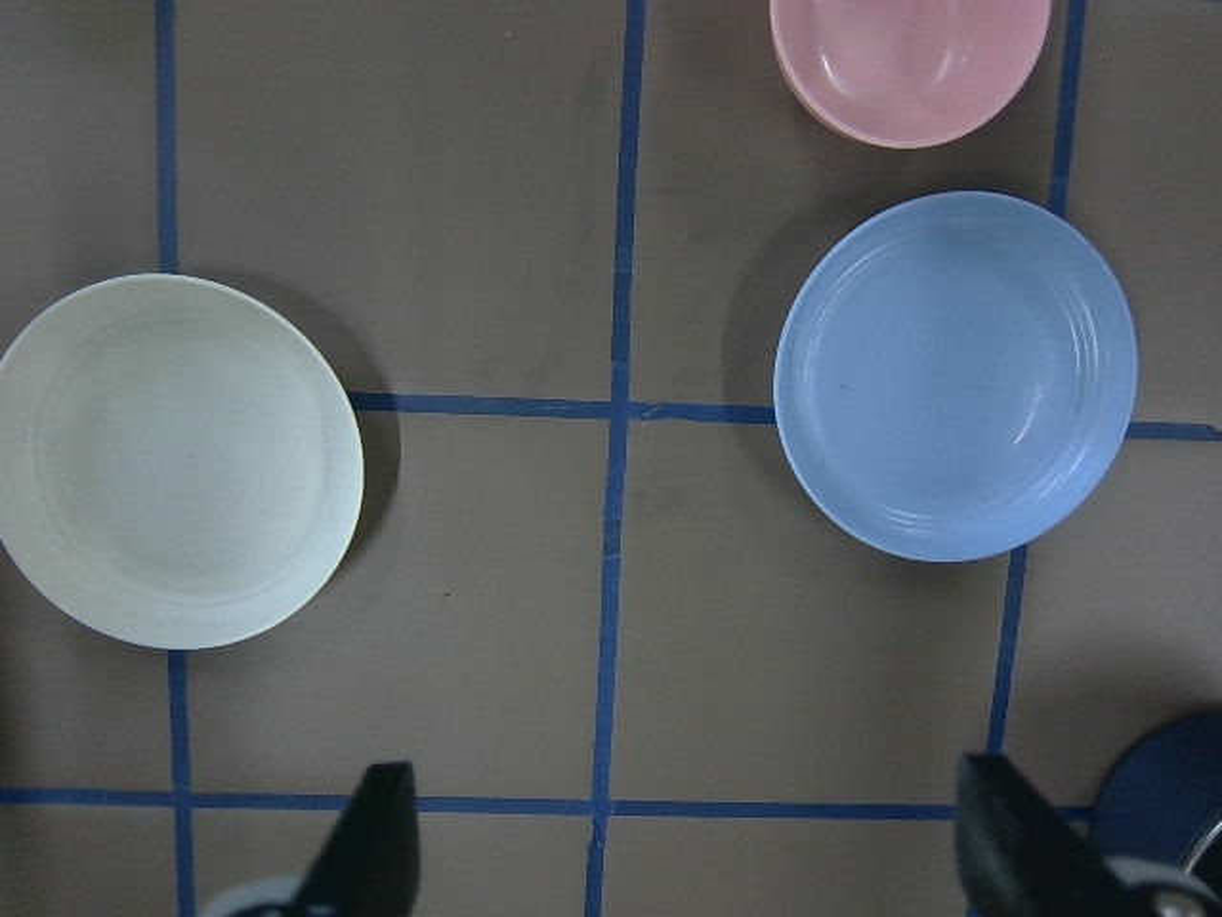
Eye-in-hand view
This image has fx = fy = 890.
1. How far into the scene is the blue plate near column 957, row 377, counting from the camera, in inches?
19.7
2. Wider than 4 inches? I mean the blue plate near column 957, row 377.
yes
